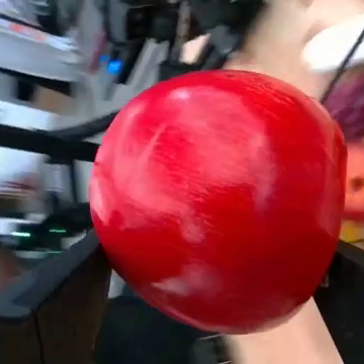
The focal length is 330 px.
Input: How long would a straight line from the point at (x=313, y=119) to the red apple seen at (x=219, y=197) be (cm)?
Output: Estimated: 2.9 cm.
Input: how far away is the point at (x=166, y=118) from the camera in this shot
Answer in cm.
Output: 8.1 cm.
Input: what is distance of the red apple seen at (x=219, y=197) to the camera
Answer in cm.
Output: 7.5 cm, roughly.
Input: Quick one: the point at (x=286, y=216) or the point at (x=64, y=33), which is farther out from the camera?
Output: It's the point at (x=64, y=33).
